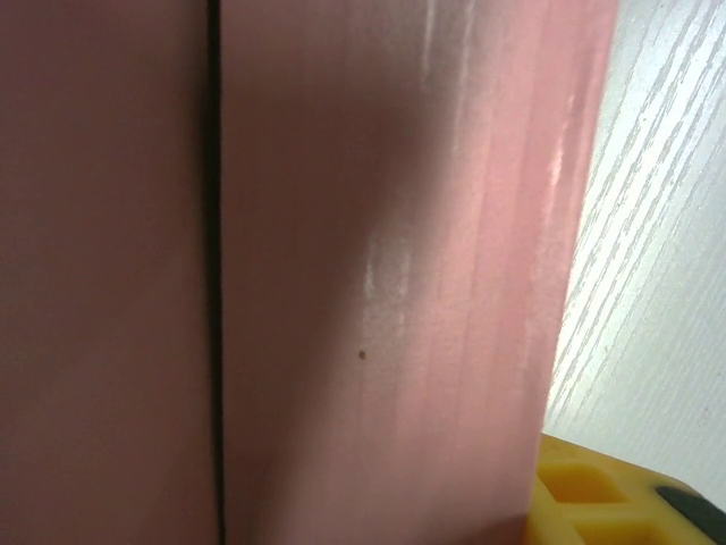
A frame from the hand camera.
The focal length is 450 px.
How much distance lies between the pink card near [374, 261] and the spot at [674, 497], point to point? That's roughly 5.3 cm.
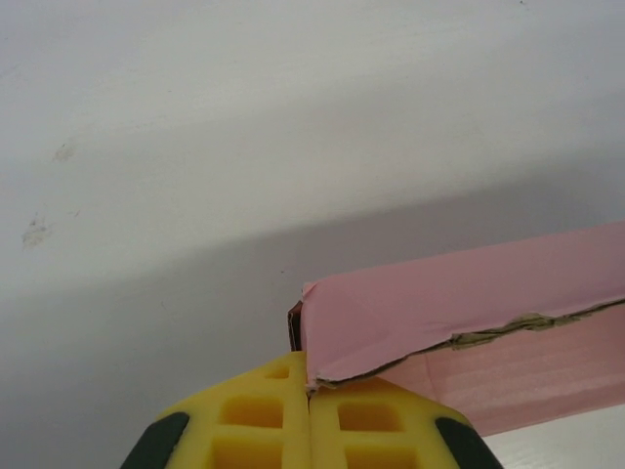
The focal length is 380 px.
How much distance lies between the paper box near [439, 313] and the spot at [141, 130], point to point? That's roughly 22.0 cm.
